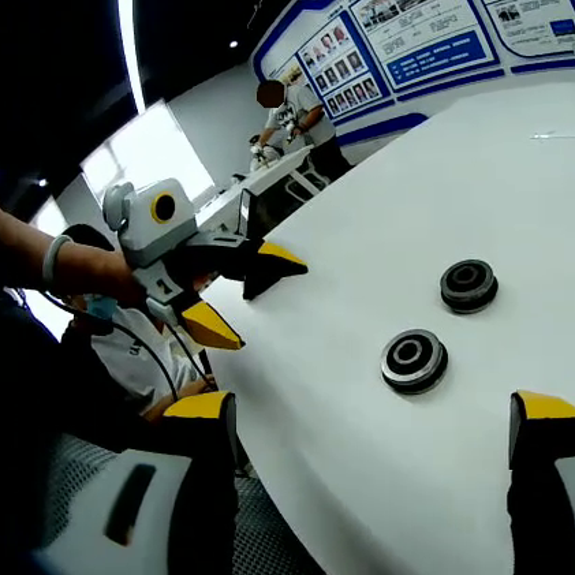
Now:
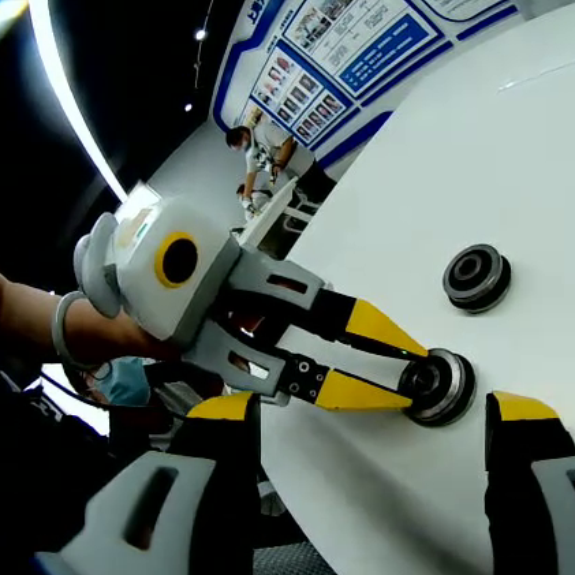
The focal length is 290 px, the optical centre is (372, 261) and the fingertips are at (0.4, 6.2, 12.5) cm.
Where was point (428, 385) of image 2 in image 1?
[408, 356]
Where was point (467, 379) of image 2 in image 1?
[442, 361]
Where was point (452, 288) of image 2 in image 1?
[447, 287]
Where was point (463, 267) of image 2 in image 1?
[461, 273]
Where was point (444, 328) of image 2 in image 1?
[430, 317]
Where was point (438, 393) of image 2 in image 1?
[416, 365]
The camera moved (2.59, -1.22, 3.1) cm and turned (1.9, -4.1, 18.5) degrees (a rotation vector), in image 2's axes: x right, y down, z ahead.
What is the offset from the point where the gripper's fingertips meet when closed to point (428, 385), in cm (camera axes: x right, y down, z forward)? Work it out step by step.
Match in image 1: (408, 356)
Lens distortion: too large to triangulate
Estimated depth ≈ 13.7 cm
Right of the camera ≈ 2.8 cm
Down from the camera ≈ 6.4 cm
From the fingertips = (right, down, depth) - fingertips = (2.8, 6.4, 13.7) - (0.4, 6.2, 12.5) = (2.4, 0.2, 1.2) cm
Between the fingers? maybe
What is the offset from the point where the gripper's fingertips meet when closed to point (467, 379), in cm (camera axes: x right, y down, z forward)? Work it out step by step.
Match in image 1: (442, 361)
Lens distortion: too large to triangulate
Estimated depth ≈ 13.1 cm
Right of the camera ≈ 4.7 cm
Down from the camera ≈ 5.9 cm
From the fingertips = (right, down, depth) - fingertips = (4.7, 5.9, 13.1) - (0.4, 6.2, 12.5) = (4.3, -0.3, 0.6) cm
Between the fingers? maybe
